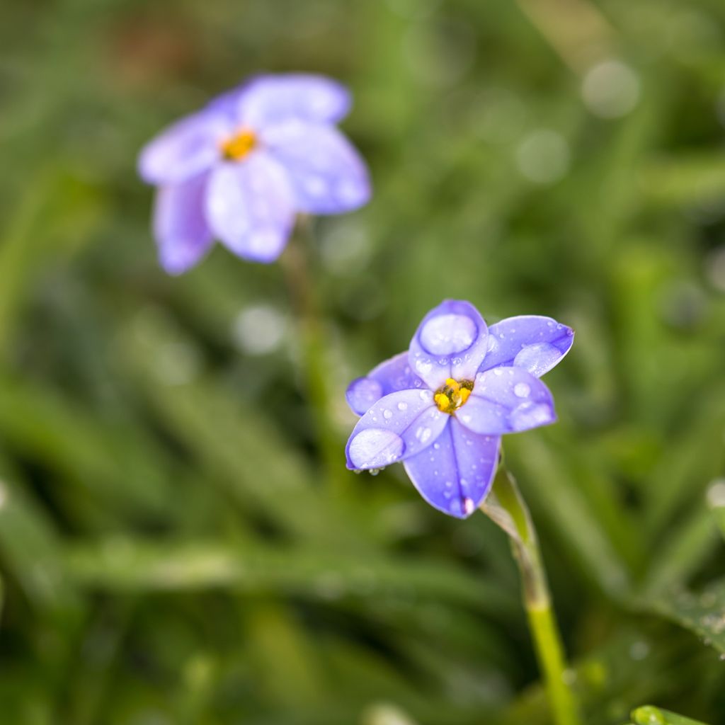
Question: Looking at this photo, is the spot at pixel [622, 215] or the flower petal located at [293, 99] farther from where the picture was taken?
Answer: the spot at pixel [622, 215]

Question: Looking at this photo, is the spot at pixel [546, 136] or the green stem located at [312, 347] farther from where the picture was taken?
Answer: the spot at pixel [546, 136]

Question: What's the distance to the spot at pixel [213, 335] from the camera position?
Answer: 246 millimetres

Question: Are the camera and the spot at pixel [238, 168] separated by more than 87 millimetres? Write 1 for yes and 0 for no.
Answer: 1

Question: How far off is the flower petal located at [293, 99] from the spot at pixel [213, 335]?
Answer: 73 millimetres

